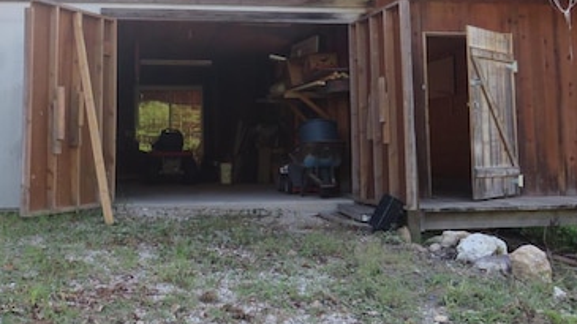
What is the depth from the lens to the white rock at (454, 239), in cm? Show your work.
Edges: (438, 236), (466, 236)
Actual size across the view ≈ 26.2 cm
Apparent size = 466 - 438 = 28 px
Focal length ≈ 640 px
Depth = focal length · actual size / apparent size = 640 · 26.2 / 28 = 598.9 cm
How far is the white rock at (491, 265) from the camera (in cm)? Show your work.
Edges: (473, 265), (510, 265)
Actual size across the view ≈ 30.1 cm
Apparent size = 510 - 473 = 37 px
Depth = focal length · actual size / apparent size = 640 · 30.1 / 37 = 520.6 cm
